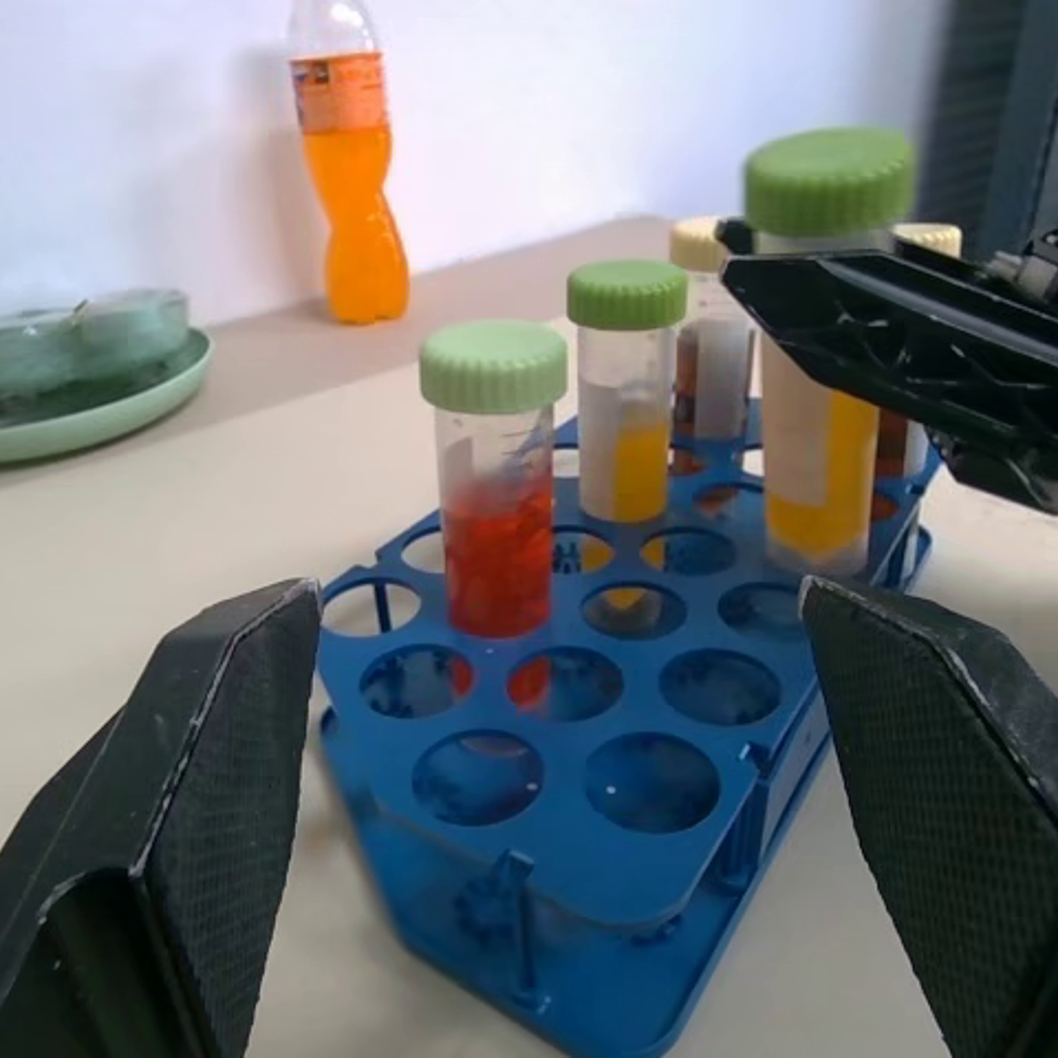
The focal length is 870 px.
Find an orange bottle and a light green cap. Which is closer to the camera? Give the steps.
Orange bottle: at (336, 67), depth ≈ 55.9 cm
Light green cap: at (488, 364), depth ≈ 18.7 cm
Comparison: 18.7 < 55.9
Closer: light green cap
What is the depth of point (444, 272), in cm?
75.4
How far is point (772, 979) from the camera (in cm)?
18.1
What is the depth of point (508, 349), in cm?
19.2
